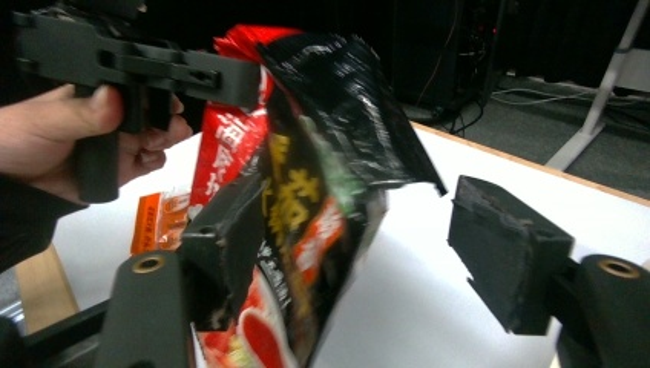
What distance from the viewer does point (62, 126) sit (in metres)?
0.18

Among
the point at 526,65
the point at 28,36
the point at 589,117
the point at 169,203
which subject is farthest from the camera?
the point at 526,65

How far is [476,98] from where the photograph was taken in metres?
1.77

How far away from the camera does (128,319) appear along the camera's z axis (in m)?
0.05

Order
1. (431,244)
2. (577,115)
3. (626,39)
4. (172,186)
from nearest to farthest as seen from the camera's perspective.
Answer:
1. (431,244)
2. (172,186)
3. (626,39)
4. (577,115)

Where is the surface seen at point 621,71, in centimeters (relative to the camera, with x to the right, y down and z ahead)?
(115.5, -43.9, 128.2)

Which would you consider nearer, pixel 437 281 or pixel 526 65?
pixel 437 281

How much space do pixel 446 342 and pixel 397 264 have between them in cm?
8.7

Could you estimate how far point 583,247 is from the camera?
33.5 centimetres

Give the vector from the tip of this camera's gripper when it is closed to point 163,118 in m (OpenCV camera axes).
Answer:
(-0.107, -0.049, 0.091)

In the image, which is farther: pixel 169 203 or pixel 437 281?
pixel 169 203

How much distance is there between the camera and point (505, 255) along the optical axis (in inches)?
2.93

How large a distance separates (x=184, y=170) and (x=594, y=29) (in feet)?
6.68

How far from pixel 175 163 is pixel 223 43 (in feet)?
1.35

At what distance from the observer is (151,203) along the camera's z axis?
0.43 metres

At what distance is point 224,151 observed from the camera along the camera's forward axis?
0.600 feet

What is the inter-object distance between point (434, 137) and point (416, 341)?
32.8cm

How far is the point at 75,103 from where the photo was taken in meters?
0.18

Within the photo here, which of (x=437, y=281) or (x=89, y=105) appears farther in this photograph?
(x=437, y=281)

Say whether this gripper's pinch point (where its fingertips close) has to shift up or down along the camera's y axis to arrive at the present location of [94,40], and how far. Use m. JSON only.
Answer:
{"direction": "up", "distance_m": 0.078}

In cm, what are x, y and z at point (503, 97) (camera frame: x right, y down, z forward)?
(100.4, -48.7, 184.4)

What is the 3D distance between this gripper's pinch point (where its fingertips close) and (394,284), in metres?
0.24

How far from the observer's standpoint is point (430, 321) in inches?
11.60

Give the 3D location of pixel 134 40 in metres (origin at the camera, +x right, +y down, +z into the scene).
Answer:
(-0.106, -0.080, 0.184)

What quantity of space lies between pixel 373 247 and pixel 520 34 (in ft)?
6.63

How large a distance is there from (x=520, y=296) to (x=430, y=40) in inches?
60.89

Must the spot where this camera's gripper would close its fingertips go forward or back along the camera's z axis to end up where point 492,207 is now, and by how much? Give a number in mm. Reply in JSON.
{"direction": "back", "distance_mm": 33}
